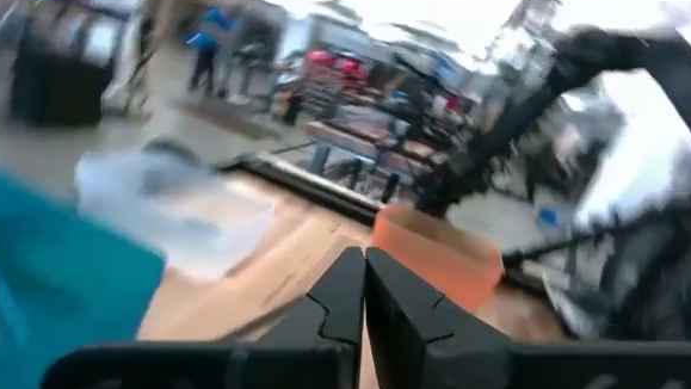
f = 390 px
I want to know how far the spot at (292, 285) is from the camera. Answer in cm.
43.6 cm
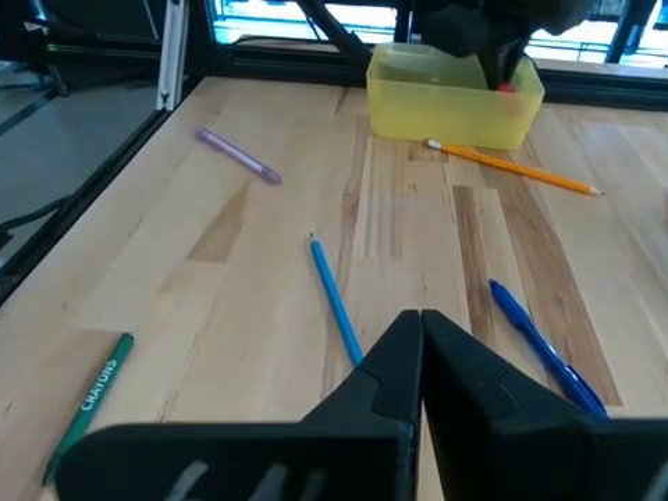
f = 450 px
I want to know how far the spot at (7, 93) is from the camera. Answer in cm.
269.6 cm
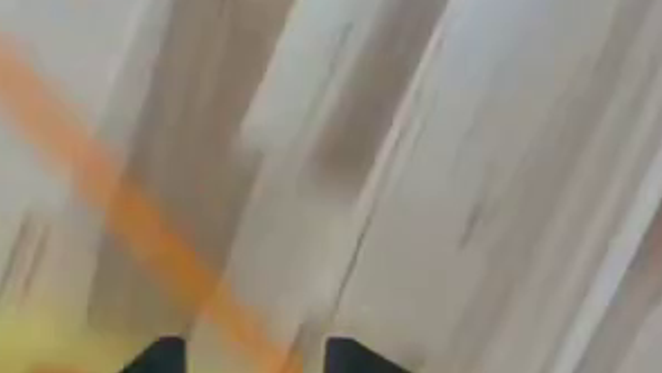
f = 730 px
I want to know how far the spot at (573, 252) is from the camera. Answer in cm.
25.4 cm
